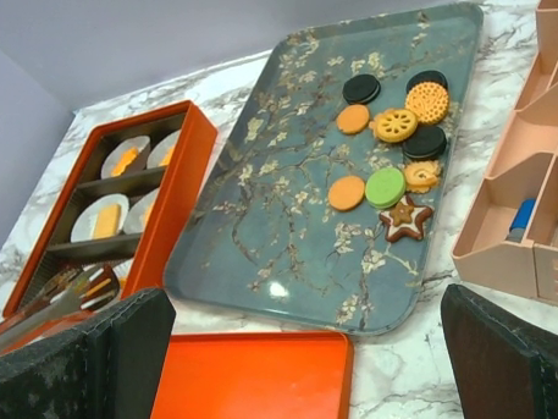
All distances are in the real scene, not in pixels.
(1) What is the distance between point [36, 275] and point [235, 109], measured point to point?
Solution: 353 millimetres
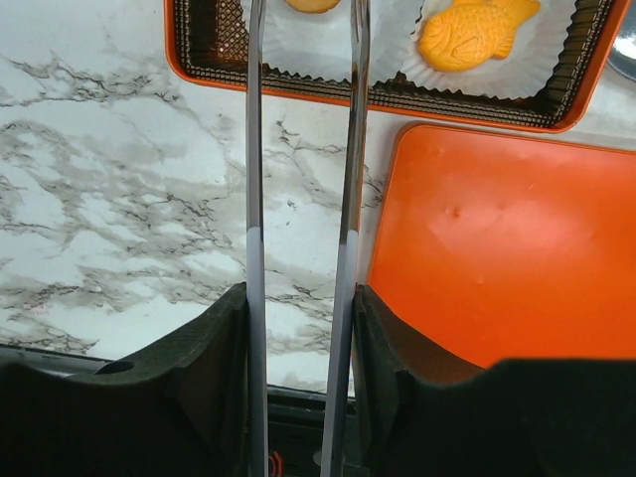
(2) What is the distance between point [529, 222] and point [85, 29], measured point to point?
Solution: 304 millimetres
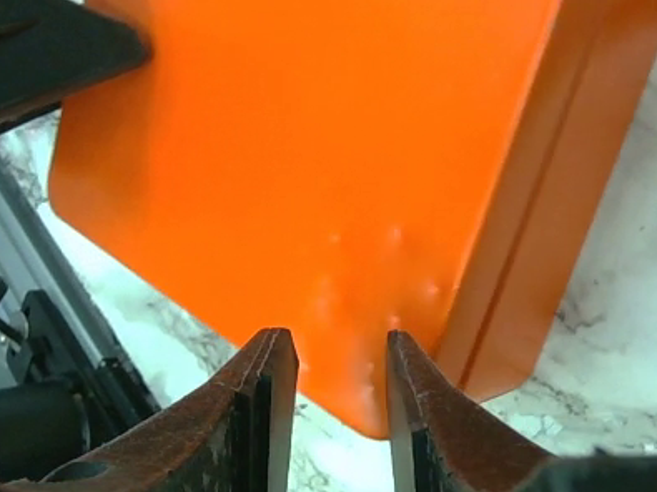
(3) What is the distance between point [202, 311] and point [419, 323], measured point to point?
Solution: 83 millimetres
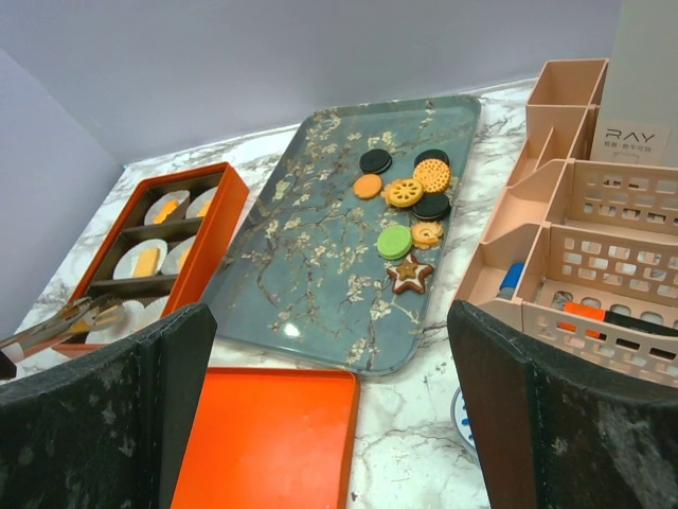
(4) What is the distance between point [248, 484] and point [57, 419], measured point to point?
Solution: 386 millimetres
